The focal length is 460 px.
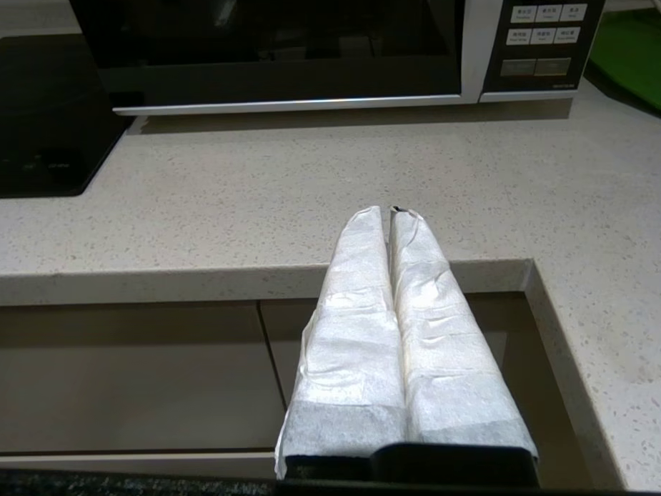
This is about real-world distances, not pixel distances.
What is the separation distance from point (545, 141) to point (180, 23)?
0.373 meters

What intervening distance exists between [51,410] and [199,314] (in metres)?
0.301

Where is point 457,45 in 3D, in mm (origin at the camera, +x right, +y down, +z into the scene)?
(122, -195, 437)

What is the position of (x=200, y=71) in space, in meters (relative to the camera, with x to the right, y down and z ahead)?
(-0.131, -0.178, 0.463)

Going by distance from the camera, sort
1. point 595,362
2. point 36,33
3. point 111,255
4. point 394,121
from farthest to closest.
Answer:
point 36,33 > point 394,121 > point 111,255 > point 595,362

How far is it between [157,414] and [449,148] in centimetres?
47.8

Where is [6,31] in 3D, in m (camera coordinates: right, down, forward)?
(-0.592, -0.397, 0.843)

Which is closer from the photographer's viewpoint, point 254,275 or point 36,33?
point 254,275

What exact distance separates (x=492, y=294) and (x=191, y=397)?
1.227 ft

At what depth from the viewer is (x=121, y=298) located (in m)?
0.380

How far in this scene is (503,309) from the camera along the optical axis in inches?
15.43

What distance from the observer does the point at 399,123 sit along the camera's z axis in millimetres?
498

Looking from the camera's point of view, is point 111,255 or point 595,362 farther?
point 111,255

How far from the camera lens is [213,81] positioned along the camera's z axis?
47.1 centimetres

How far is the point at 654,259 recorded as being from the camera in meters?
0.341

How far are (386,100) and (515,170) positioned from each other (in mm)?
149

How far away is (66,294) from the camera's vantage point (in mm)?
380

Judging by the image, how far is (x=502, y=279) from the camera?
362mm

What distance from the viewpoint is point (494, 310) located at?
393mm

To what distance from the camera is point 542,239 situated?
362mm

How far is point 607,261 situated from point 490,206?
10.0 centimetres

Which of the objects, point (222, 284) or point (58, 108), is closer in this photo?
point (222, 284)

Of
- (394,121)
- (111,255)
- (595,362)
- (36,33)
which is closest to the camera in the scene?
(595,362)
